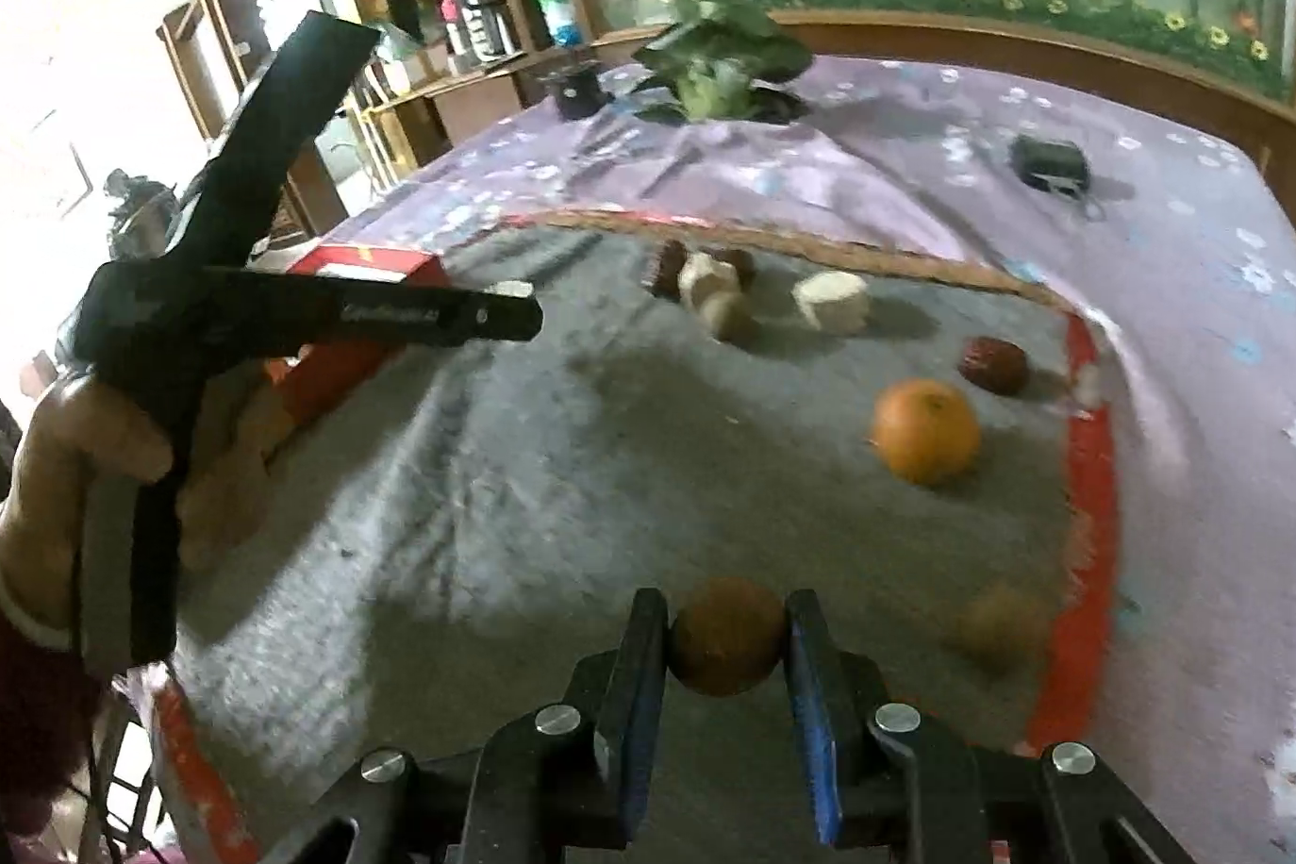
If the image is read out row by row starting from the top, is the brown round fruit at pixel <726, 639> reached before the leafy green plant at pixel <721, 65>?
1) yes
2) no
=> 2
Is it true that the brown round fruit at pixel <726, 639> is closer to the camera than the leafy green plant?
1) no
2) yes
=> 2
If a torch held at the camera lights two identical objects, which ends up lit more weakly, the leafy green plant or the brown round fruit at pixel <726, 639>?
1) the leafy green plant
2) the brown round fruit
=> 1
